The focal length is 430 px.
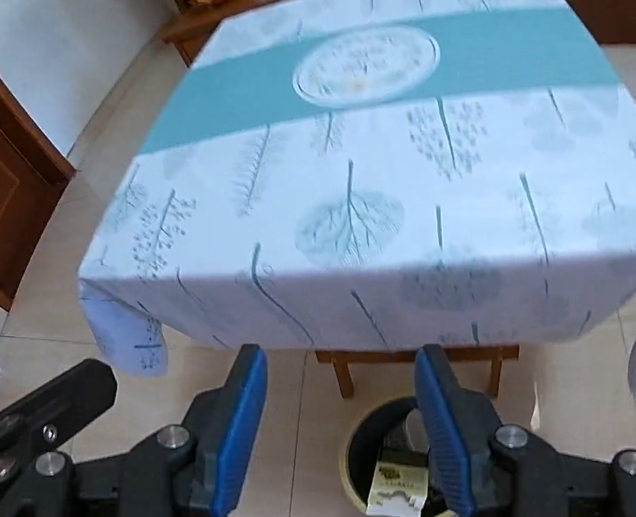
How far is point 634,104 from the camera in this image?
0.345 meters

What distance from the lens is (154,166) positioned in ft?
1.808

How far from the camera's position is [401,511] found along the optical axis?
1.896 ft

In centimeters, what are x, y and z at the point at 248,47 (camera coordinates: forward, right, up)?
(67.9, -12.7, 37.0)

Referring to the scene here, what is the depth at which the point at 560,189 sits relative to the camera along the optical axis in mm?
324

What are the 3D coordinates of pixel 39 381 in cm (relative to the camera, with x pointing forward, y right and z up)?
(133.9, -107.6, -47.9)

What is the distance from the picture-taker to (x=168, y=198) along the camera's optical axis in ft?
1.625

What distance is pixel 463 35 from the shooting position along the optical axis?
1.659ft

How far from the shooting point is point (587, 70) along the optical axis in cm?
39.7

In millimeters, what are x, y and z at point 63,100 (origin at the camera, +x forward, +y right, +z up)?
(2095, -1535, 921)

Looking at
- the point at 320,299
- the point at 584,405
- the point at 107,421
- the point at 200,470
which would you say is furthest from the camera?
the point at 107,421

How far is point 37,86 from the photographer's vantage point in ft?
6.215

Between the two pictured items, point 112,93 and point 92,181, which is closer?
point 92,181

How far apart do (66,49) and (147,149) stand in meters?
2.260

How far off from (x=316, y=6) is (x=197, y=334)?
0.614m

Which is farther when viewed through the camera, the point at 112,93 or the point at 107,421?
the point at 112,93

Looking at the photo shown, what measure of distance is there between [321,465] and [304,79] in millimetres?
794

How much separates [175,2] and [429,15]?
3.259m

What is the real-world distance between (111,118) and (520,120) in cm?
262.1

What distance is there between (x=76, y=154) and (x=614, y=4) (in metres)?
2.823

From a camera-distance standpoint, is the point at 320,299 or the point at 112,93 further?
the point at 112,93

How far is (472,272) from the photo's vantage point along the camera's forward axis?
322mm

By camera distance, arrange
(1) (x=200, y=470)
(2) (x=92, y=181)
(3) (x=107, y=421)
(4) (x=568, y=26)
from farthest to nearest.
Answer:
(2) (x=92, y=181)
(3) (x=107, y=421)
(4) (x=568, y=26)
(1) (x=200, y=470)
